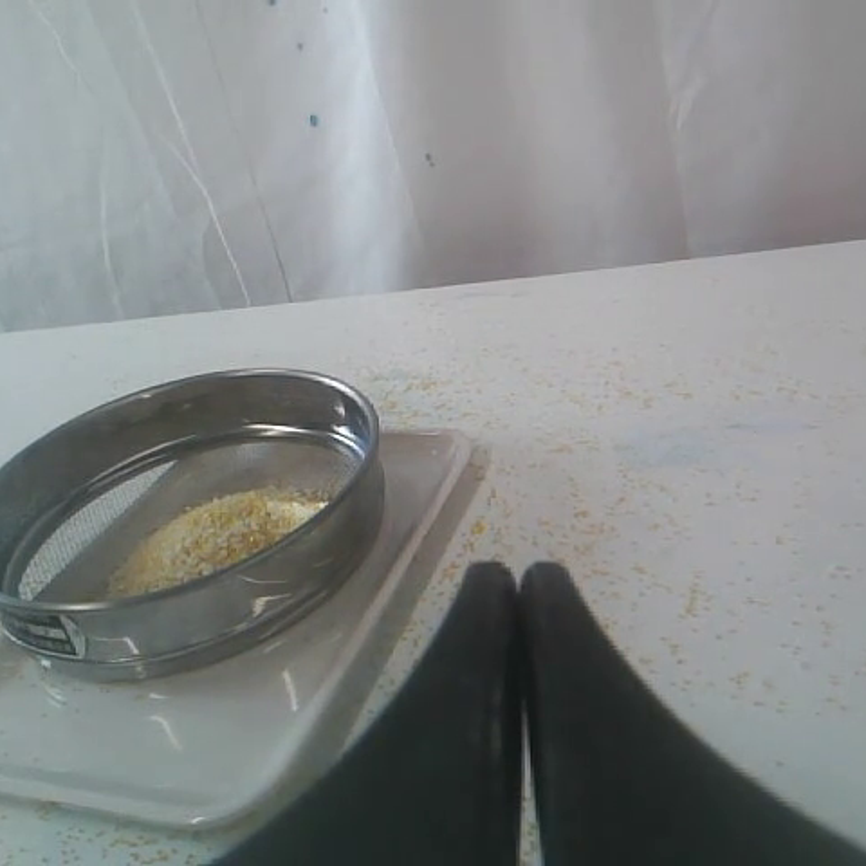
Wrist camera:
<question>If the sieve slid straight away from the gripper, which way would it move across this image, right or left?</question>
<answer>left</answer>
<question>If a plan requires the sieve to be left of the gripper in the camera view, is that requirement met?</question>
<answer>yes</answer>
